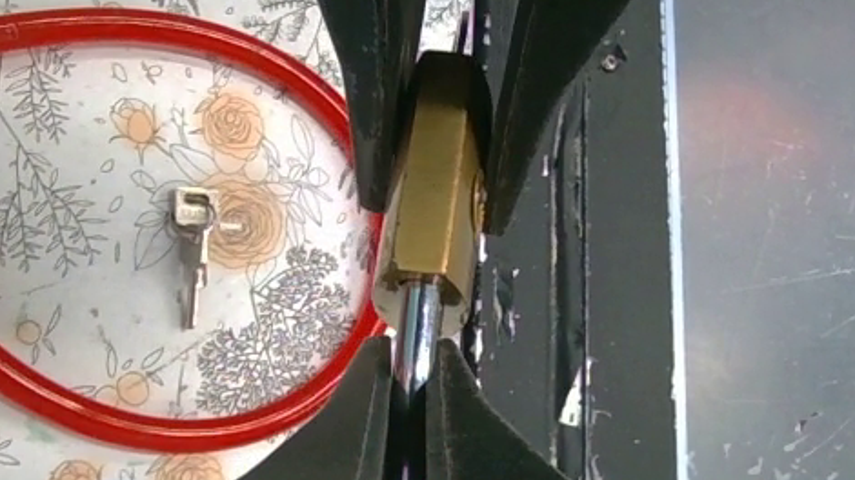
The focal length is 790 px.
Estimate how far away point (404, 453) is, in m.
0.116
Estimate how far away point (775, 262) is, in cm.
46.5
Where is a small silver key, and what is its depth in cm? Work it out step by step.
Pixel: (195, 215)
Opposite edges: (194, 188), (194, 326)
Apparent size = 326 - 188 = 138 px
True size ≈ 5.6 cm
Distance from the camera = focal length · true size / apparent size = 790 · 5.6 / 138 = 32.1 cm
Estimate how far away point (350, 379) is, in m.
0.118
